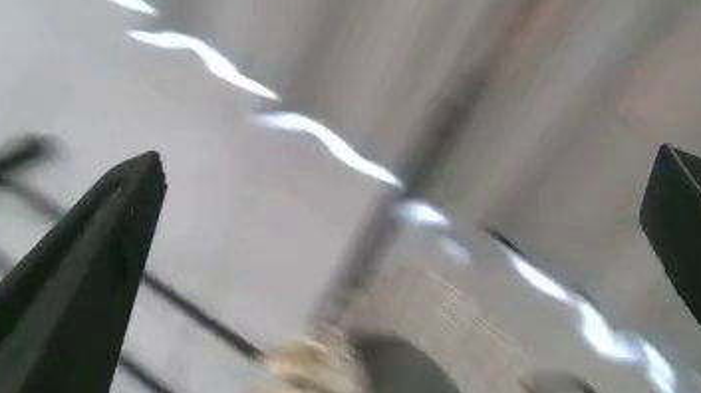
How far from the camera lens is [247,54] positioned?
67.54 inches

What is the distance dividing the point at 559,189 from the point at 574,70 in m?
0.304

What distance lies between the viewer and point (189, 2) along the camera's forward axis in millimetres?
1713

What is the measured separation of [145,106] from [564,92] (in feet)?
3.181

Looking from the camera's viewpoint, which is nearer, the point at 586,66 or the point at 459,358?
the point at 459,358

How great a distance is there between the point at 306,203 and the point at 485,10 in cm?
59.8

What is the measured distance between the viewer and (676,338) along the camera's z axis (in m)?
1.564

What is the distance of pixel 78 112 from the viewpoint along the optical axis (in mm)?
1469

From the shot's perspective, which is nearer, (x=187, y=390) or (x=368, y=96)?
(x=187, y=390)

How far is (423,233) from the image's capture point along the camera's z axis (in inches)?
64.18

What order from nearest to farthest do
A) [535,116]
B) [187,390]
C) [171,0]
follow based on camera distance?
1. [187,390]
2. [535,116]
3. [171,0]

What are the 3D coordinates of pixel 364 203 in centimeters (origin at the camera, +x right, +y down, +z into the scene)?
(3.1, 1.5, 161.0)

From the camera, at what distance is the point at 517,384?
86.4 centimetres

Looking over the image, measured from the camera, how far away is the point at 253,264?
1371mm

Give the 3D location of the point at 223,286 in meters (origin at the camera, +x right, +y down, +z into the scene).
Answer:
(-0.260, 0.181, 1.307)

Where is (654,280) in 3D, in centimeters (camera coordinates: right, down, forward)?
(70.6, 19.6, 149.1)

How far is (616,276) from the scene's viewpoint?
1.557m

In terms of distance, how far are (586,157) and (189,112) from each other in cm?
94.7

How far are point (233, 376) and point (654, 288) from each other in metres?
0.984

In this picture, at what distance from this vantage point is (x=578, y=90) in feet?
4.309

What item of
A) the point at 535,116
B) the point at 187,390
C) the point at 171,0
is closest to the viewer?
the point at 187,390

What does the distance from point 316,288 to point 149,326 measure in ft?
1.183

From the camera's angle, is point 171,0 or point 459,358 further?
point 171,0
